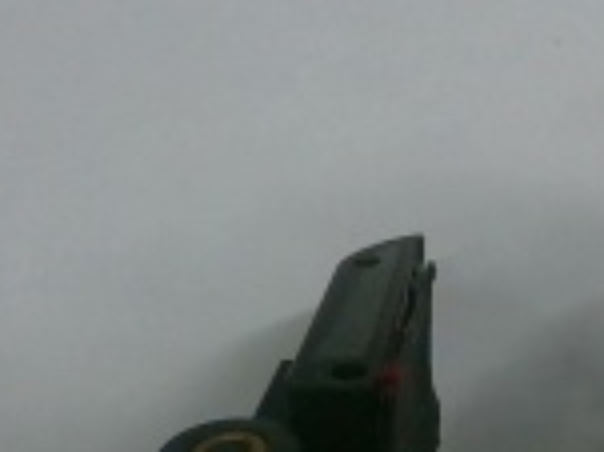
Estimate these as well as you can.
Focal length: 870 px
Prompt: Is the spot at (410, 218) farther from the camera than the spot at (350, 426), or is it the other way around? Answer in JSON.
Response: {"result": "spot at (410, 218)"}

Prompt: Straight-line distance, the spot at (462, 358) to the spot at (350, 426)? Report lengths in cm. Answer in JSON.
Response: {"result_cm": 5.0}

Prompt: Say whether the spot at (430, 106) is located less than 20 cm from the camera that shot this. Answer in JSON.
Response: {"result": true}

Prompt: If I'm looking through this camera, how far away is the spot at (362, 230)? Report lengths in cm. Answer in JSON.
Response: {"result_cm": 13.2}

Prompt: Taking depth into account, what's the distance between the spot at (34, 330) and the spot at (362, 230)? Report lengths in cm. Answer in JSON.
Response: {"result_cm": 4.8}

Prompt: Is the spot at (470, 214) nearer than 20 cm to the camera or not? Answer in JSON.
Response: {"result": true}

